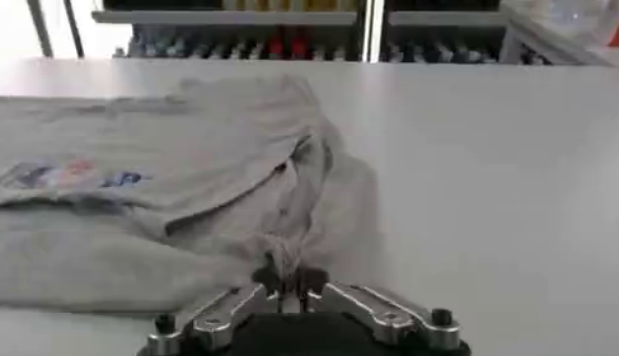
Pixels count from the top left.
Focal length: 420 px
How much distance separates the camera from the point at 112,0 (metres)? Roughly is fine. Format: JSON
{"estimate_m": 1.40}
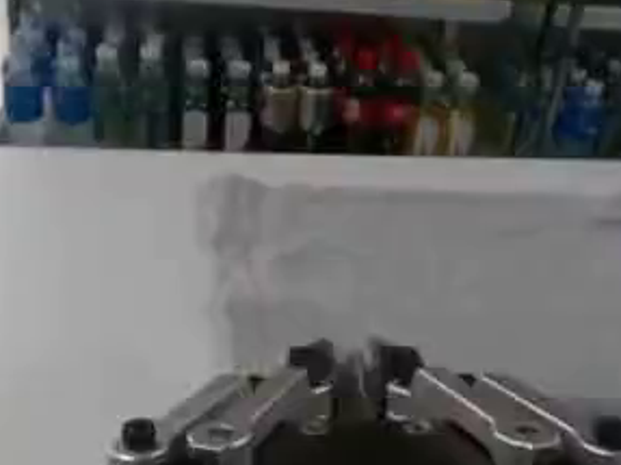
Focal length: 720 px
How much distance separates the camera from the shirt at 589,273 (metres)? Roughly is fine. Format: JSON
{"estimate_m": 0.42}
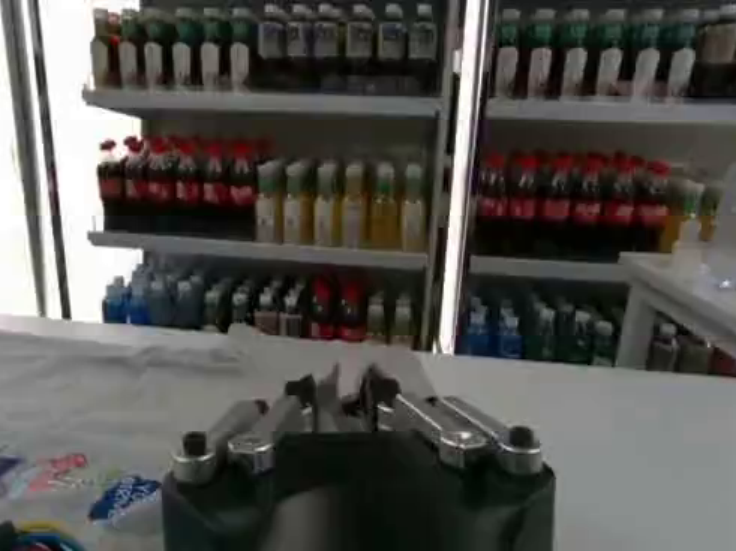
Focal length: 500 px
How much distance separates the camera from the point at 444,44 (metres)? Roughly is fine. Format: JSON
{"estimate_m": 1.15}
